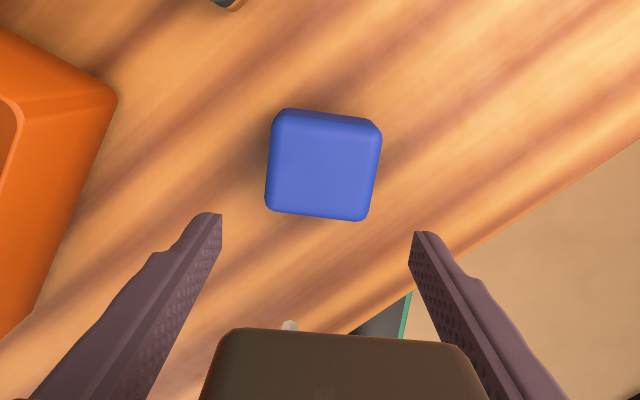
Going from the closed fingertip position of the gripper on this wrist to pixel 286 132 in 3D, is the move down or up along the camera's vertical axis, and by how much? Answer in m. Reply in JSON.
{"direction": "up", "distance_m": 0.055}

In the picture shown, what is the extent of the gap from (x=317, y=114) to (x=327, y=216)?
62mm

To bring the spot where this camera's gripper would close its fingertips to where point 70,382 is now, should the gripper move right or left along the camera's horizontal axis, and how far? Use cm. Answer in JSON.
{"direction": "left", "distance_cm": 4.7}

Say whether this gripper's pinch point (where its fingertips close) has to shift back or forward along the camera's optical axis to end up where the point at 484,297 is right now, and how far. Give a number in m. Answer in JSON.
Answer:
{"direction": "back", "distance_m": 0.048}

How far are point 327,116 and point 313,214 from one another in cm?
5.9

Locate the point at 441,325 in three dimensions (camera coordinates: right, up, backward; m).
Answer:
(0.039, -0.041, -0.126)

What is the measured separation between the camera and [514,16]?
238mm

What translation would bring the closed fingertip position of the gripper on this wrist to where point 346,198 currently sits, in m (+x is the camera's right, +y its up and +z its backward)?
(0.017, 0.018, -0.062)

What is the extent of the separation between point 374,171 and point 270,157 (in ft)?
0.200

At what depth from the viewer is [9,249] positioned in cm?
21.5

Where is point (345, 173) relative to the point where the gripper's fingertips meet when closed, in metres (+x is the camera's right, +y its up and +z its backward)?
(0.016, 0.032, -0.056)

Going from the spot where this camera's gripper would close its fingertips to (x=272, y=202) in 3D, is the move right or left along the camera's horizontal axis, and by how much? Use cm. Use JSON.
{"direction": "left", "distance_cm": 2.7}

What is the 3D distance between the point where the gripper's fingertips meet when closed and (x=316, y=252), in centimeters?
12.6

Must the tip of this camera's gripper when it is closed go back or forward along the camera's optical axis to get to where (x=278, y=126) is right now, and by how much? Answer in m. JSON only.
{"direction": "forward", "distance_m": 0.048}

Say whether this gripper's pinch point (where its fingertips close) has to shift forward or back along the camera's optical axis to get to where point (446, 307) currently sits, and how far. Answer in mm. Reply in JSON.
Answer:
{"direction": "back", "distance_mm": 47}

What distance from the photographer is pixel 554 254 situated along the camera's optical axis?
112.7 centimetres

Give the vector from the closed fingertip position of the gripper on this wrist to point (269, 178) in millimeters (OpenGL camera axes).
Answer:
(-28, 30, -60)

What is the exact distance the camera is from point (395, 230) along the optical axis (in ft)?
0.938

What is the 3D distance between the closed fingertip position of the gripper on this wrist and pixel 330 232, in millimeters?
119

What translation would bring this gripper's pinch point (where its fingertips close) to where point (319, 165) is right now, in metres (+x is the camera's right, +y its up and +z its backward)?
(0.001, 0.037, -0.055)
